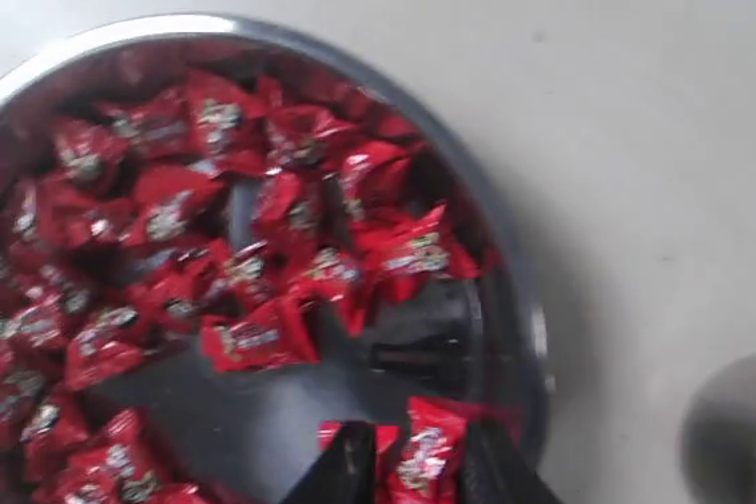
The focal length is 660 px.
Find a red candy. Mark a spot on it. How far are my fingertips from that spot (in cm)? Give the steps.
Where the fingertips would meet: at (422, 468), depth ≈ 12.0 cm
Red candy: at (155, 127), depth ≈ 24.1 cm
Forward = object depth - fingertip depth = 24.1 - 12.0 = 12.1 cm
Right of the fingertips ≈ -9.8 cm
Down from the fingertips ≈ -9.2 cm
Total distance = √(forward² + right² + down²) = √(12.1² + (-9.8)² + (-9.2)²) = 18.1 cm
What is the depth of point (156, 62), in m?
0.231
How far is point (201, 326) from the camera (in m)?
0.250
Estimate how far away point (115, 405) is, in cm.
26.5
